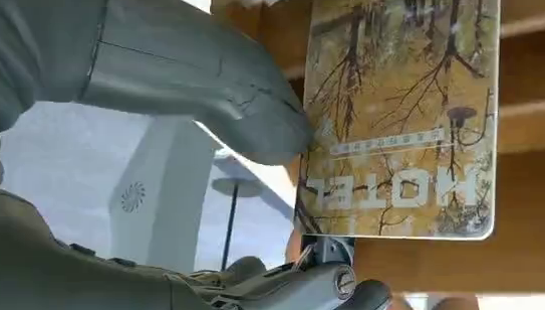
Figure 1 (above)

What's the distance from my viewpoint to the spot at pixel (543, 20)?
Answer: 10.3 cm
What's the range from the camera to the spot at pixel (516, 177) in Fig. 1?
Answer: 18.0 cm
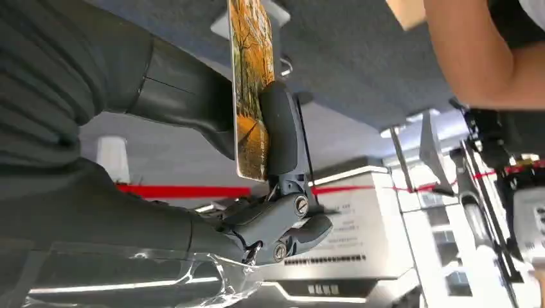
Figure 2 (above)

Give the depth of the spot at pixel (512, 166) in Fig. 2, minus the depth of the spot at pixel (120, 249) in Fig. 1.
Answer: 21.3 cm
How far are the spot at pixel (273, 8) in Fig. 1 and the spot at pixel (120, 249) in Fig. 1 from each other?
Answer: 121.9 cm
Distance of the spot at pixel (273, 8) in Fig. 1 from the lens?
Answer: 16.1 cm
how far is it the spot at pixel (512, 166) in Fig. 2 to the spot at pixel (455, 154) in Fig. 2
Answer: 27.1 cm
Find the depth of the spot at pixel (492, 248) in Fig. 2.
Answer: 147.7 cm
